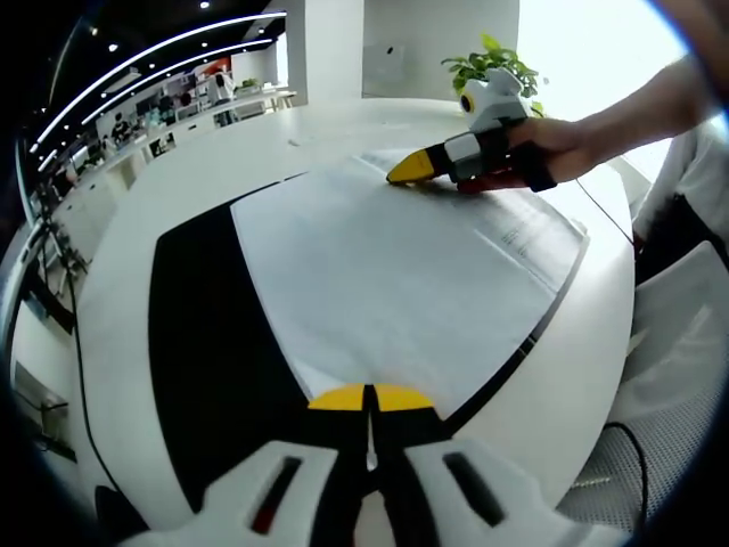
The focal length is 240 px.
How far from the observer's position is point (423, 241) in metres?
0.196

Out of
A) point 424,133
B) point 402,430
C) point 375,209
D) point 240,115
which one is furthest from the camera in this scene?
point 240,115

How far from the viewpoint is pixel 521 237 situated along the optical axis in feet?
0.658

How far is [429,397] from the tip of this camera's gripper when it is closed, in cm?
3.2

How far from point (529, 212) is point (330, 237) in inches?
9.13

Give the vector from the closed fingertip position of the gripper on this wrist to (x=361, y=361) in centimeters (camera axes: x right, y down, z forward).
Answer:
(-0.7, -0.8, 1.6)

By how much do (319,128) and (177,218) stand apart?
0.391m

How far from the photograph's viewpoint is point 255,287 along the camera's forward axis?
0.550ft

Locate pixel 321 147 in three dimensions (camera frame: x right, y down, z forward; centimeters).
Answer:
(-8.3, -22.4, 38.1)

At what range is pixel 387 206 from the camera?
22.9 cm

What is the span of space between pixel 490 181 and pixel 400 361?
214 mm

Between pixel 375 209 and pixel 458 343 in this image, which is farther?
pixel 375 209

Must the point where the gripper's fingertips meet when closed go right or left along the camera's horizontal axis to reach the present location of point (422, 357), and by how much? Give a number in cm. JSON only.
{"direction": "right", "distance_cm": 2.8}

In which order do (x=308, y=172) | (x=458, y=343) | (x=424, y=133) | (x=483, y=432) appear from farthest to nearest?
1. (x=424, y=133)
2. (x=308, y=172)
3. (x=458, y=343)
4. (x=483, y=432)

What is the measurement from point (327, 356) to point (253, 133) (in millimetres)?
634

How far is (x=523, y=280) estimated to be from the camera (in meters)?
0.166

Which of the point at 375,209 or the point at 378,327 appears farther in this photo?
the point at 375,209

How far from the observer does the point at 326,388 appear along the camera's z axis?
12.1 cm

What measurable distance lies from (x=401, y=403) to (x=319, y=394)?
5.0cm

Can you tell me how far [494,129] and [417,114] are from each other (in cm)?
61.1

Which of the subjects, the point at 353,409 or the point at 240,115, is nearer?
the point at 353,409

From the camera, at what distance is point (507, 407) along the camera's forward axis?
10.9cm

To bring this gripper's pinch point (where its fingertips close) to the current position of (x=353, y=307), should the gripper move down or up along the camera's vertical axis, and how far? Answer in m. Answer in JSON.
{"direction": "up", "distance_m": 0.037}

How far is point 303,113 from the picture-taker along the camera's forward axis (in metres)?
0.673

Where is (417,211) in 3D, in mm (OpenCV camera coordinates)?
(47, -60, 222)

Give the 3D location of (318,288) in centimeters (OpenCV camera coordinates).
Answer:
(-3.5, 1.1, 16.7)

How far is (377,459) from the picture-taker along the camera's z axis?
0.078 metres
